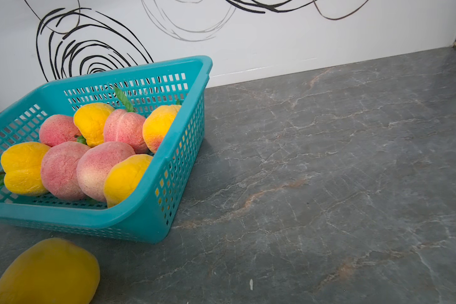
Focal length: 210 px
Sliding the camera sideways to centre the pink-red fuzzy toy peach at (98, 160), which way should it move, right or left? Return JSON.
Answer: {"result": "left"}
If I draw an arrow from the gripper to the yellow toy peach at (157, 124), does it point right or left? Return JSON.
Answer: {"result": "left"}
